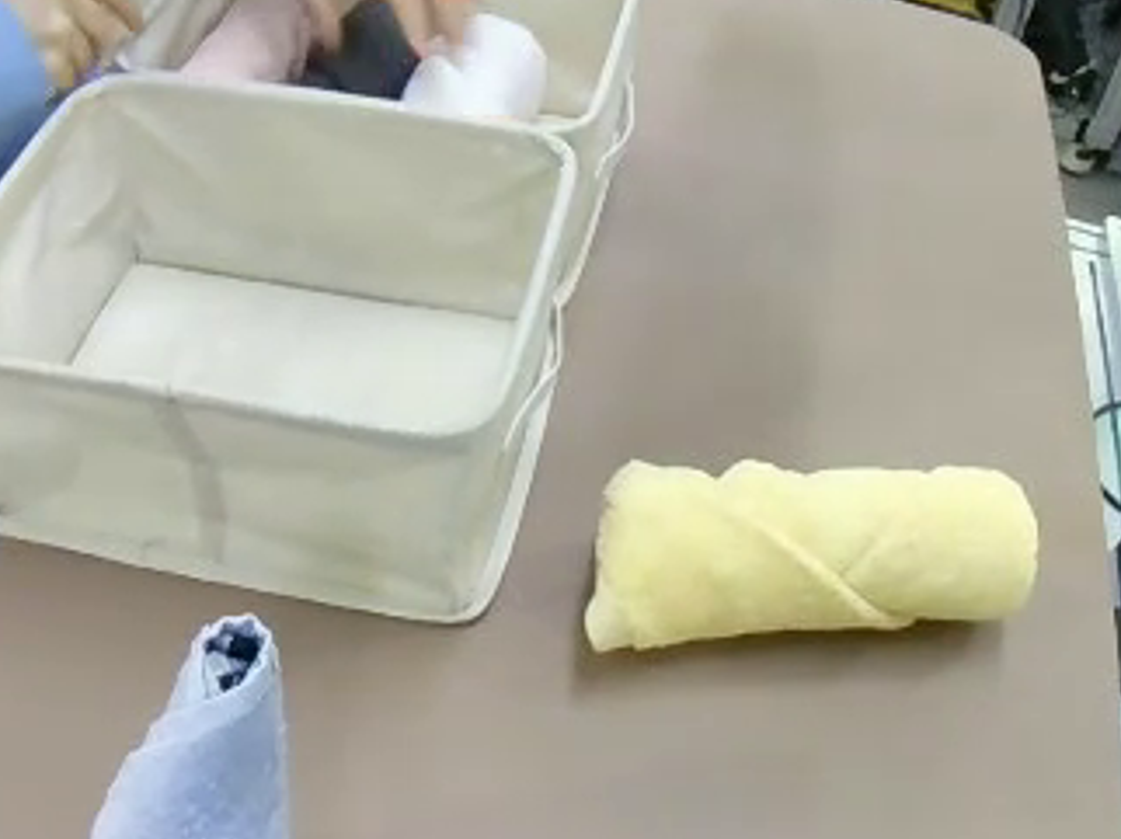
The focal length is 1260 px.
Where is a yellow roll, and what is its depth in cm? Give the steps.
Position in the image: (753, 551)
Edge pixels: (600, 557), (1035, 557)
Span in pixels = 1035 − 600 = 435 px
True span ≈ 21.4 cm
Distance = focal length × true span / span in pixels = 1260 × 21.4 / 435 = 62.0 cm
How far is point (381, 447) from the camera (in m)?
0.50
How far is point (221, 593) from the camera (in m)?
0.59
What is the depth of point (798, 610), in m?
0.59
